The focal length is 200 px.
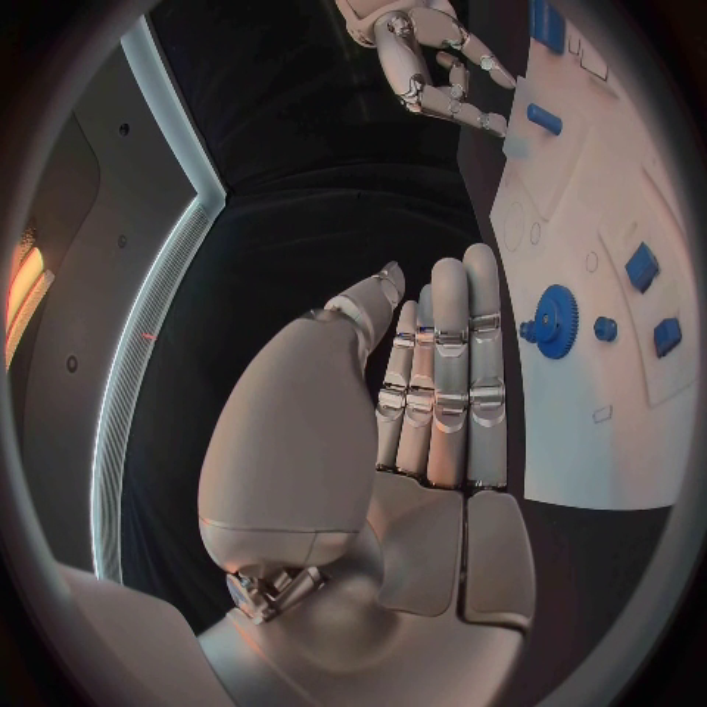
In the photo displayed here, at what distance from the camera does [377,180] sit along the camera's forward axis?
0.838 meters

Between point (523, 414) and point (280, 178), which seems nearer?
point (523, 414)

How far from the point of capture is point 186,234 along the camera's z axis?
1084 mm

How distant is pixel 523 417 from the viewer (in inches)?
7.95

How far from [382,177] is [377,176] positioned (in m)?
0.028

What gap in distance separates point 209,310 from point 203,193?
984mm

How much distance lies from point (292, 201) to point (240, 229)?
1.246 ft

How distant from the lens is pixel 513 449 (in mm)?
218

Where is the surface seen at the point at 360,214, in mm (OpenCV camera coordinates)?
(16, -490, 793)

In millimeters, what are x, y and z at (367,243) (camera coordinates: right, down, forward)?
(43, -345, 735)

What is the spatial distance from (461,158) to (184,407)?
1.414 meters

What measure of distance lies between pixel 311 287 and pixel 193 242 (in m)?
1.238

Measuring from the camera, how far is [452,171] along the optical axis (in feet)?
2.517

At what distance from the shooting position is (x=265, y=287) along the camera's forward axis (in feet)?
2.675

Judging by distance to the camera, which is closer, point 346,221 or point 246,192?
point 346,221

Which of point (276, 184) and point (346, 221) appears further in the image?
point (276, 184)

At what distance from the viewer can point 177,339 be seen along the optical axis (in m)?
0.925

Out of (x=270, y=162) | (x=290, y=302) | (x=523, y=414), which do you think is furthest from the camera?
(x=270, y=162)

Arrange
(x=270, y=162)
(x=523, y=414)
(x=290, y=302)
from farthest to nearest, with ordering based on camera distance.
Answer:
1. (x=270, y=162)
2. (x=290, y=302)
3. (x=523, y=414)

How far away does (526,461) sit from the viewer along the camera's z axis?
175 mm

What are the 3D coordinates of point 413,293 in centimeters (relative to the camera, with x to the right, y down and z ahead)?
(18.9, -16.1, 63.8)

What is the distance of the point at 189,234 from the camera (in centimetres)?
110.3

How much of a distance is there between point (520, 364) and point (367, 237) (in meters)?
0.673
